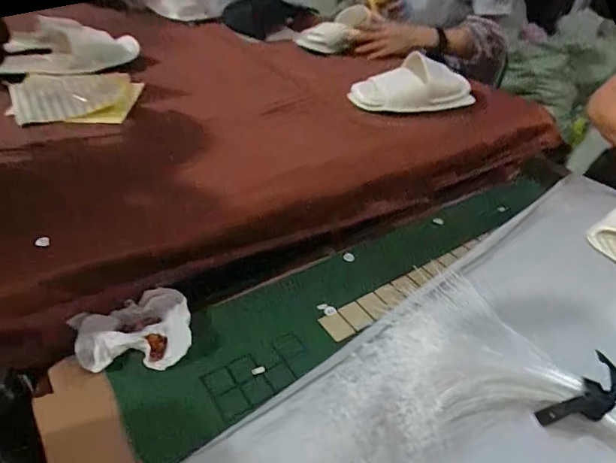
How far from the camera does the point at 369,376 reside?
45.3 centimetres

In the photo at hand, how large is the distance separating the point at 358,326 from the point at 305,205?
162 mm

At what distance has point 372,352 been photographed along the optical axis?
1.560 feet

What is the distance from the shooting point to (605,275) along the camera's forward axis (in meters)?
0.633

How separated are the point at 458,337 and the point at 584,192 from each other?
18.38 inches

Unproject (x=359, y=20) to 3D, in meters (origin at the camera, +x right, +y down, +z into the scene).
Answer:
(0.123, -0.504, 1.041)

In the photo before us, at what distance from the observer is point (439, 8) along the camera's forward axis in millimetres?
1113

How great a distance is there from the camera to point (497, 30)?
1.084 meters

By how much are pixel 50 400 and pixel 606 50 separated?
2491mm

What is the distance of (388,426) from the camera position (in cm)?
42.1

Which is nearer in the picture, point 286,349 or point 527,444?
point 527,444

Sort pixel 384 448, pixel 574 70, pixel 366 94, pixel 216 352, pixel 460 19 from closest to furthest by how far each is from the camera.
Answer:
pixel 384 448 → pixel 216 352 → pixel 366 94 → pixel 460 19 → pixel 574 70

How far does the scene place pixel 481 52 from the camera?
110.4cm

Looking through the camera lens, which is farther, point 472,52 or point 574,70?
point 574,70

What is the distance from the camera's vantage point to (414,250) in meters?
0.710

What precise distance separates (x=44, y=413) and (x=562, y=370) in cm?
53.4

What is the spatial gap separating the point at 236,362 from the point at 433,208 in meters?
0.403

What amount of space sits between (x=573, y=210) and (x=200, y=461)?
684 millimetres

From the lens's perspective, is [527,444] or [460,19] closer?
[527,444]

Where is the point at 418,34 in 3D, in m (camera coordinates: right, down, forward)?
(0.267, -0.473, 1.049)

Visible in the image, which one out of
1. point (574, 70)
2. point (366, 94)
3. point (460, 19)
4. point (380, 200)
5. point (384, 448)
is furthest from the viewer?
point (574, 70)

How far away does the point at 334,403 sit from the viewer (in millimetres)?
439

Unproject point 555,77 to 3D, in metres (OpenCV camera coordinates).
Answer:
(1.153, -0.719, 2.029)
